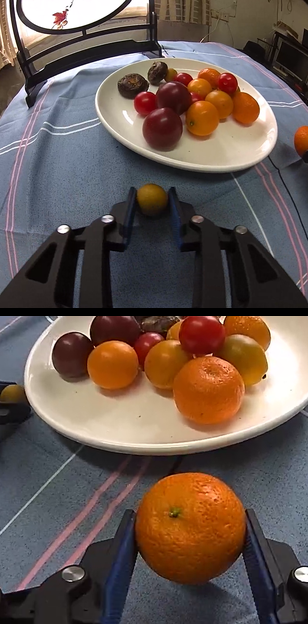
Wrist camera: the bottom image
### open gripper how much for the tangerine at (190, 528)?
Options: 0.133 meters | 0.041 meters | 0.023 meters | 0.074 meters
0.041 meters

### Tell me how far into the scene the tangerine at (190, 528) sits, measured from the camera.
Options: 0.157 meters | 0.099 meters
0.099 meters

